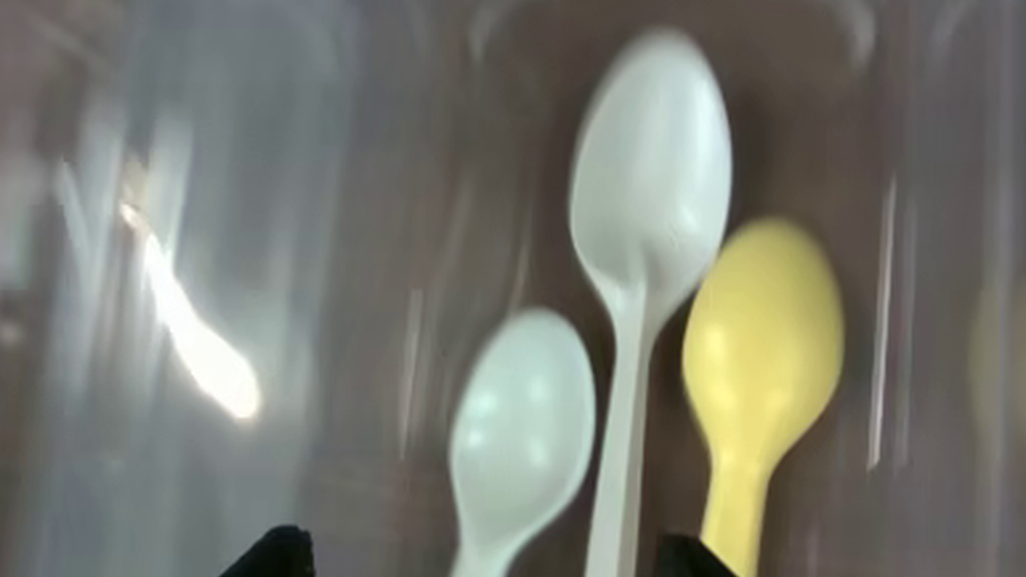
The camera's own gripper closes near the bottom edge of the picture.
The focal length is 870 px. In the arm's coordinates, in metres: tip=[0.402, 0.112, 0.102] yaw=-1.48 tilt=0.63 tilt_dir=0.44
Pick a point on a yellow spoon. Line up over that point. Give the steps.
Yellow spoon: at (764, 339)
Going straight down, the gripper lands at: (596, 477)
Offset right in the picture ≈ 0.037 m
Offset up in the picture ≈ 0.032 m
Picture right, in the arm's axes = (cos(yaw), sin(yaw)) = (cos(-1.48), sin(-1.48)) = (0.091, -0.996)
Picture up, in the arm's axes = (-sin(yaw), cos(yaw)) = (0.996, 0.091)
Move = offset right · picture right + offset up · picture up = 0.037 · (0.091, -0.996) + 0.032 · (0.996, 0.091) = (0.035, -0.034) m
Goal = tip + move = (0.402, 0.112) + (0.035, -0.034) = (0.437, 0.078) m
Distance to move = √(0.035² + (-0.034)²) = 0.049 m
Lined up already (within 0.02 m)? 0.049 ≥ 0.02, so no
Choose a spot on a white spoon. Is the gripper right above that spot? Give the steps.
White spoon: at (527, 405)
Going straight down, the gripper lands at: (596, 477)
Offset right in the picture ≈ -0.017 m
Offset up in the picture ≈ 0.017 m
Picture right, in the arm's axes = (cos(yaw), sin(yaw)) = (cos(-1.48), sin(-1.48)) = (0.091, -0.996)
Picture up, in the arm's axes = (-sin(yaw), cos(yaw)) = (0.996, 0.091)
Move = offset right · picture right + offset up · picture up = -0.017 · (0.091, -0.996) + 0.017 · (0.996, 0.091) = (0.015, 0.018) m
Goal = tip + move = (0.402, 0.112) + (0.015, 0.018) = (0.417, 0.130) m
Distance to move = √(0.015² + 0.018²) = 0.023 m
Lined up (within 0.02 m)? 0.023 ≥ 0.02, so no
